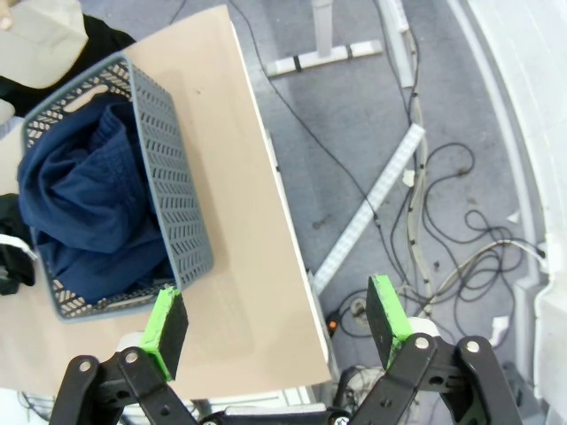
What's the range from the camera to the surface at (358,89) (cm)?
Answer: 124.1 cm
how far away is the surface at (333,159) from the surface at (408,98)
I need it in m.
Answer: 0.418 m
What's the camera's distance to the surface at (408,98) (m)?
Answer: 1.211 m
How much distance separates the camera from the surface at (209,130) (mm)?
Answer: 432 mm
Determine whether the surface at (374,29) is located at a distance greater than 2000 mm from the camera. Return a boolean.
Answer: false
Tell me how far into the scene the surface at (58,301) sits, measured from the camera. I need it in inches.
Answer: 14.0 in
